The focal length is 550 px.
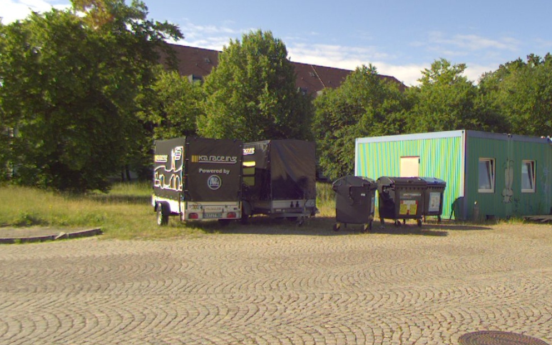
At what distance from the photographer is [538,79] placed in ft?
171

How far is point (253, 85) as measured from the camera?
47.1 metres

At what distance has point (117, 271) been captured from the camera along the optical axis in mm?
8404

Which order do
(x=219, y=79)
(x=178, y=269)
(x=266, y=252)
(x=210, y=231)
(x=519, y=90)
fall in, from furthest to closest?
(x=519, y=90), (x=219, y=79), (x=210, y=231), (x=266, y=252), (x=178, y=269)

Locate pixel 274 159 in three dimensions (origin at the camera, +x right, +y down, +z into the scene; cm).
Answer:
(-1, -34, 1569)

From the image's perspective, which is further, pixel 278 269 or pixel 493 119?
pixel 493 119

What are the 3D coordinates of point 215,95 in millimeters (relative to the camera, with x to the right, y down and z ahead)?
(-4403, -5484, 41612)

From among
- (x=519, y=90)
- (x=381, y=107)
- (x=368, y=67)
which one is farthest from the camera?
(x=368, y=67)

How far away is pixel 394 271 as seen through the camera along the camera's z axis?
27.5ft

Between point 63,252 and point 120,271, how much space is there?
2.05 meters

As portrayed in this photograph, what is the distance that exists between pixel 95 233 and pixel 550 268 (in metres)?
9.70

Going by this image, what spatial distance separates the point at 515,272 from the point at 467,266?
776 millimetres

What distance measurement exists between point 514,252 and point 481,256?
1058 mm

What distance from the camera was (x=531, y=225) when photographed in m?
15.7

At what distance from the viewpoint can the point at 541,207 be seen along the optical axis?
2041cm

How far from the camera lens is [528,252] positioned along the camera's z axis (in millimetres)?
10644

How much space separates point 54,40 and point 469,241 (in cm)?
2770

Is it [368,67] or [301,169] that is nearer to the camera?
[301,169]

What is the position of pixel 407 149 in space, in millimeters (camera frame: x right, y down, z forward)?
(4965, -837, 20282)

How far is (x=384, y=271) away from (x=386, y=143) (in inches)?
526

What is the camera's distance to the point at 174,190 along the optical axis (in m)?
14.3

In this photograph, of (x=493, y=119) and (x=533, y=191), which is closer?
(x=533, y=191)

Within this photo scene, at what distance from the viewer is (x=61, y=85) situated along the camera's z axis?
2912cm
